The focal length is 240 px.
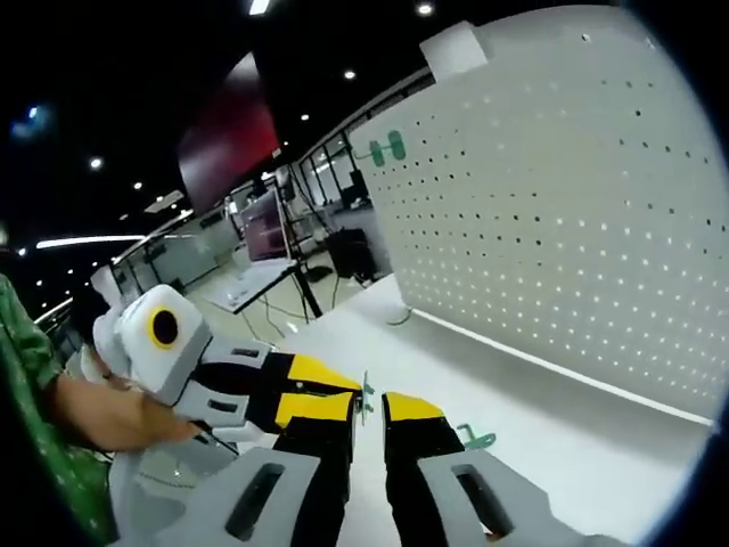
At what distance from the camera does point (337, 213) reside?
287.1 cm

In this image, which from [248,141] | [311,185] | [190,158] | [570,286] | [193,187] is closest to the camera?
[570,286]

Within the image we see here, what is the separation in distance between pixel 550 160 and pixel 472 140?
90 mm

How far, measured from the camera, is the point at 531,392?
234mm

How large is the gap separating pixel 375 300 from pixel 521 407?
0.423 meters

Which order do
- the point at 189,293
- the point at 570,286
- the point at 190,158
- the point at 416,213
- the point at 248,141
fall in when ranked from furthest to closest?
the point at 189,293 > the point at 190,158 > the point at 248,141 > the point at 416,213 > the point at 570,286

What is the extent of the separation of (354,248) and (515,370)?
242.1 centimetres

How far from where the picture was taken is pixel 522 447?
0.582ft

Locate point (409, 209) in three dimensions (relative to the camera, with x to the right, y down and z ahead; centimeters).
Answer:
(6.3, -11.2, 35.7)

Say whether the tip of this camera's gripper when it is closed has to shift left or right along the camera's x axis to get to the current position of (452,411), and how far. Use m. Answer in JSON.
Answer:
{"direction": "right", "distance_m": 0.096}

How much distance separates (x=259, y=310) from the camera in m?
3.017

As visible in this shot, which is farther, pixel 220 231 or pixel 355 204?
pixel 220 231

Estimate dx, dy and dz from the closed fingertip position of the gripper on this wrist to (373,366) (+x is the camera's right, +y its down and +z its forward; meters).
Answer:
(-0.004, 0.088, 0.263)

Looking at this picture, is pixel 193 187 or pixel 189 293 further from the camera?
pixel 189 293

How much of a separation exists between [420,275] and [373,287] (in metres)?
0.262

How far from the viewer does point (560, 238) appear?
7.14 inches

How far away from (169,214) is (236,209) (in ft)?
6.831

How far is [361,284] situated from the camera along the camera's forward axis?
8.739ft

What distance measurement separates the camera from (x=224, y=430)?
10.6cm

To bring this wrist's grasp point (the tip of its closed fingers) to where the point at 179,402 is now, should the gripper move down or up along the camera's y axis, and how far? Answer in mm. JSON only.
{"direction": "down", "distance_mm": 29}

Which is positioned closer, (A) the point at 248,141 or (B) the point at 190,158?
(A) the point at 248,141

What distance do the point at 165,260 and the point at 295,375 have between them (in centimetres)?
659.5

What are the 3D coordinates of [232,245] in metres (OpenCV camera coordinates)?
(-3.256, -0.870, 5.089)

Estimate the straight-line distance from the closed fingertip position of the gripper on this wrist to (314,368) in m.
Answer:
0.048

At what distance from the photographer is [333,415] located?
0.081 meters

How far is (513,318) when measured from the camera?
28.2 centimetres

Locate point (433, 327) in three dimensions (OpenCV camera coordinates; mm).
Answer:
(120, 85, 430)
